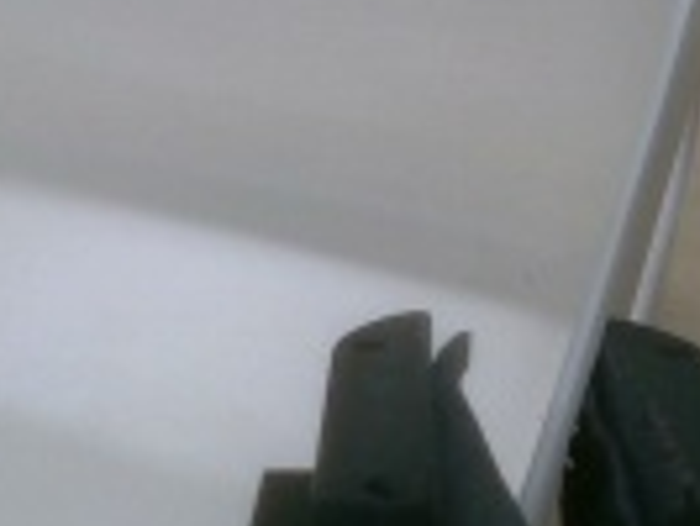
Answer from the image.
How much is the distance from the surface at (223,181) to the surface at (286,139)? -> Going straight from the surface at (223,181) to the surface at (286,139) covers 2.2 cm.
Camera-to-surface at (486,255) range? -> Seen from the camera, the surface at (486,255) lies at a depth of 26.8 cm.
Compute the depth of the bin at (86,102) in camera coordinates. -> In camera coordinates, the bin at (86,102) has a depth of 29.0 cm.
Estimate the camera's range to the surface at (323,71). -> The surface at (323,71) lies at roughly 25.9 cm from the camera.
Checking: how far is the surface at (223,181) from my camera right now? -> Along the camera's viewing axis, the surface at (223,181) is 28.7 cm out.
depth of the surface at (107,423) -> In camera coordinates, the surface at (107,423) has a depth of 26.7 cm.
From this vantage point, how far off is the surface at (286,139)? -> The surface at (286,139) lies at roughly 27.5 cm from the camera.
